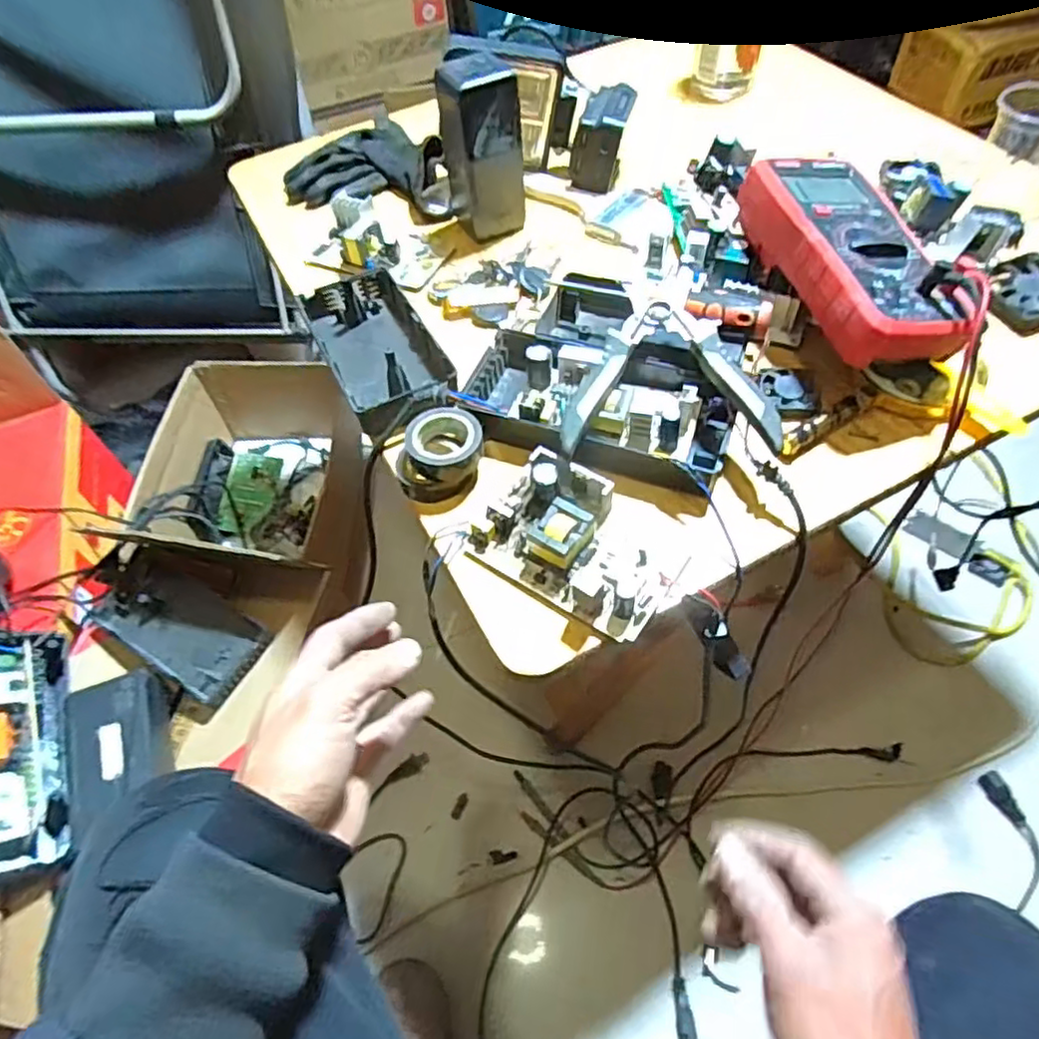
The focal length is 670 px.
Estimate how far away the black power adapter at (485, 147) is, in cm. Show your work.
Endpoints: (473, 54), (492, 239)
Actual span ~ 15.6 cm
Span in pixels = sqrt((492 - 473)**2 + (239 - 54)**2) = 186 px
Distance from the camera = focal length * actual span / span in pixels = 670 * 15.6 / 186 = 56.2 cm
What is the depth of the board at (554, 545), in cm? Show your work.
Endpoints: (487, 506), (657, 614)
Actual span ~ 12.0 cm
Span in pixels = sqrt((657 - 487)**2 + (614 - 506)**2) = 201 px
Distance from the camera = focal length * actual span / span in pixels = 670 * 12.0 / 201 = 40.0 cm
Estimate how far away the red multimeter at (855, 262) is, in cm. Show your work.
Endpoints: (765, 159), (936, 361)
Actual span ~ 18.2 cm
Span in pixels = sqrt((936 - 765)**2 + (361 - 159)**2) = 265 px
Distance from the camera = focal length * actual span / span in pixels = 670 * 18.2 / 265 = 46.0 cm
